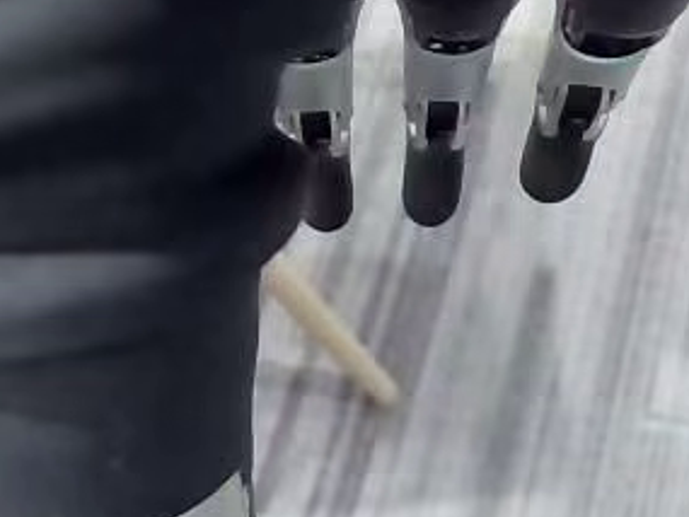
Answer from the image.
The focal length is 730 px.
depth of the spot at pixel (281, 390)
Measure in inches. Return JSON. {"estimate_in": 27.0}
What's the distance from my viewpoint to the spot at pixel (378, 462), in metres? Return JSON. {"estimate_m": 0.604}
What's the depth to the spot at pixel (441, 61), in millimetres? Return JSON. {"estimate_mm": 127}
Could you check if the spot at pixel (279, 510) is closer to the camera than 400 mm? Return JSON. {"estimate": false}
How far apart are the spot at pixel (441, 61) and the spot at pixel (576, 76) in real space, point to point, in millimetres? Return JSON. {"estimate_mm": 22}
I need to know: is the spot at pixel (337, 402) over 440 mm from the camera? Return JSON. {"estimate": true}
